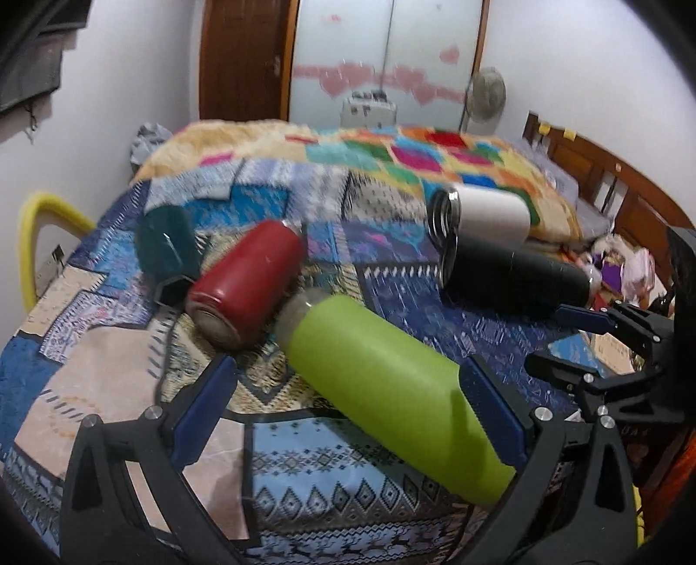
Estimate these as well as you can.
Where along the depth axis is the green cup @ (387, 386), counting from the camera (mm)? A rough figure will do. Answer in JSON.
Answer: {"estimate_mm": 118}
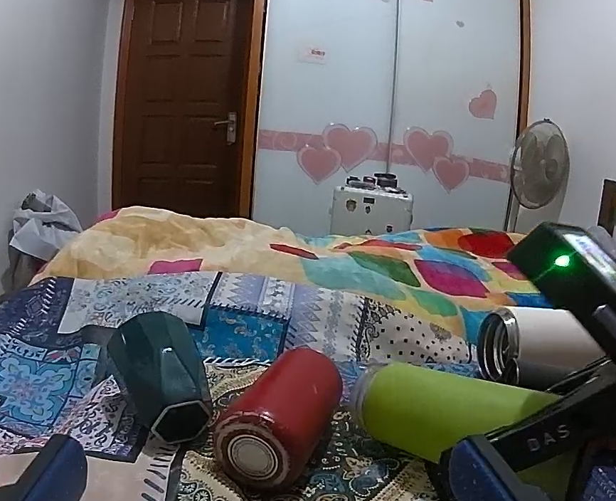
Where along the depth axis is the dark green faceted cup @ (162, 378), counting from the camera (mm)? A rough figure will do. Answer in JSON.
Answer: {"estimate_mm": 276}
